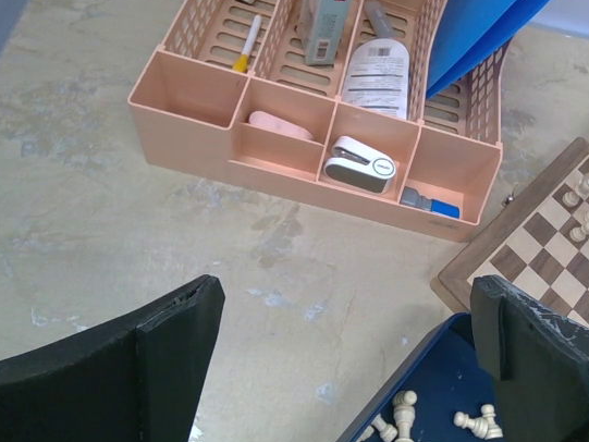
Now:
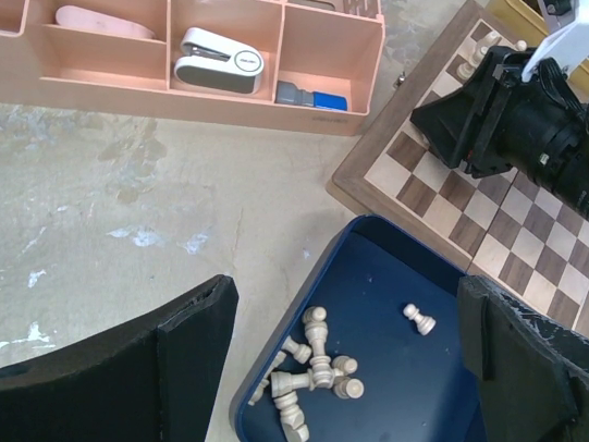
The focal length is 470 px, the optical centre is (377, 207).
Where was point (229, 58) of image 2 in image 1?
[368, 162]
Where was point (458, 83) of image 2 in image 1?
[563, 208]
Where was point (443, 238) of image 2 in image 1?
hidden
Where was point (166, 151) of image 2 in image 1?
[302, 230]
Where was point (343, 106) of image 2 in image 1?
[456, 214]
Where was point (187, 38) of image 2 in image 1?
[338, 143]
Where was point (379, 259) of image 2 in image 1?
[470, 359]
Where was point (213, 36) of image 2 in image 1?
[359, 144]
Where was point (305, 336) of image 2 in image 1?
[393, 418]
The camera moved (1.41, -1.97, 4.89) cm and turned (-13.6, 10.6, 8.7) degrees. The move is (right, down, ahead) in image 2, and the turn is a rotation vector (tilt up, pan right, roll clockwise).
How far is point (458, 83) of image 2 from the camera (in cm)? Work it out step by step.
Match in image 1: (563, 208)
Lens distortion: small
Corrected for the turn = (563, 208) rotated by (13.6, -10.6, -8.7) degrees = (462, 76)
Disparity in y = 76 - 83 = -7 px, too small to triangulate
Depth by eye ≈ 47.6 cm
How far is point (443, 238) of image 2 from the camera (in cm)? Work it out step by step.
Match in image 1: hidden, so can't triangulate
Depth by eye ≈ 41.4 cm
